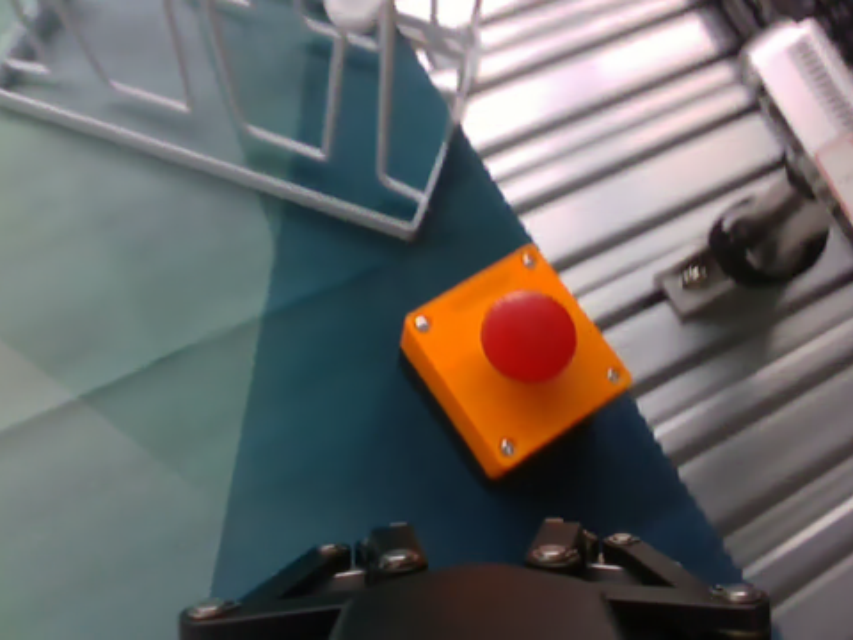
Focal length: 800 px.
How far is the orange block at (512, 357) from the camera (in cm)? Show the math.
True size ≈ 7.9 cm
Endpoints: (461, 282), (564, 432)
Size in pixels = sqrt((564 - 461)^2 + (432 - 282)^2) = 182 px
Depth = focal length * true size / size in pixels = 800 * 7.9 / 182 = 34.7 cm
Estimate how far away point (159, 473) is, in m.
0.367
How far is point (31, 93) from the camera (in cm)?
41.8
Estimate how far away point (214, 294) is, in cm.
39.9
